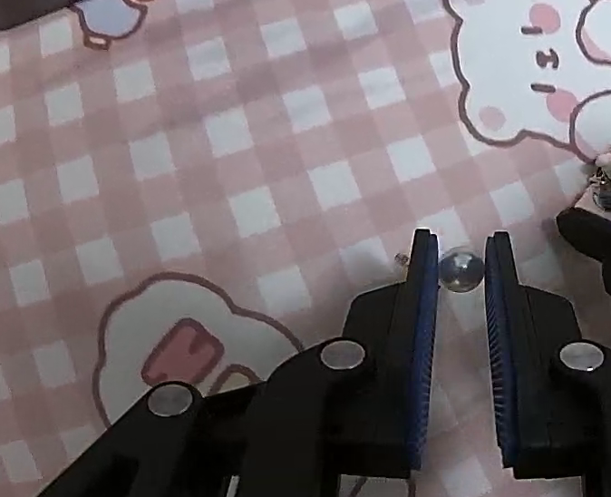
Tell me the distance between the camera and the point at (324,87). That's 16.1 cm.
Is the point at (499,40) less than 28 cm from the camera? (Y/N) Y.
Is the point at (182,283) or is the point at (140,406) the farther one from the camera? The point at (182,283) is the farther one.
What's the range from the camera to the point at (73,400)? Maybe 14.7 cm.
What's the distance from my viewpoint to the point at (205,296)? About 15.2 cm.
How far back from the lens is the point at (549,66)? 16.6 cm.
